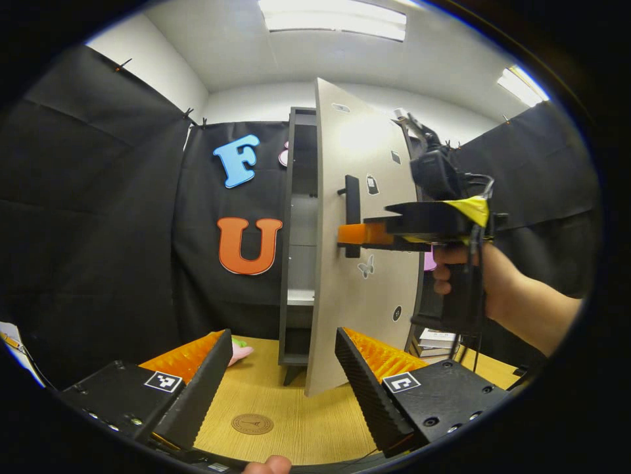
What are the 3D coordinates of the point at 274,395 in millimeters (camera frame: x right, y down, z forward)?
(-115, 604, 502)

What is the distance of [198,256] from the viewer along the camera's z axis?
38.11 inches

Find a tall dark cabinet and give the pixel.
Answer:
(296, 237)

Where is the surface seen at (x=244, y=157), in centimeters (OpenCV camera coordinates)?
(-38.4, -50.8, 105.4)

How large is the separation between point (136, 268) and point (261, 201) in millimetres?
724

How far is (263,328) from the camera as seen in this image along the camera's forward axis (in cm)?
96.9

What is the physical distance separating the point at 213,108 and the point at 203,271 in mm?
1660

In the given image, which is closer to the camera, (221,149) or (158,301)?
(158,301)

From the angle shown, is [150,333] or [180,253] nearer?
[150,333]

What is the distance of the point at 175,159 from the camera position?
879 millimetres

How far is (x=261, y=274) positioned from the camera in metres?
0.990

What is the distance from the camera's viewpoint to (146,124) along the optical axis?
0.647 metres

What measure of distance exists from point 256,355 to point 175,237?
807mm

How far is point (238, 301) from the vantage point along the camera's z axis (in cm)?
96.8

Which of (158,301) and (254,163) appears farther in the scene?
(254,163)

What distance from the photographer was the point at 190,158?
1005 millimetres

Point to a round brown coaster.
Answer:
(252,423)

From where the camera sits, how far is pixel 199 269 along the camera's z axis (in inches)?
37.88

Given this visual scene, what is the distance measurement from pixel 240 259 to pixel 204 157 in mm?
718
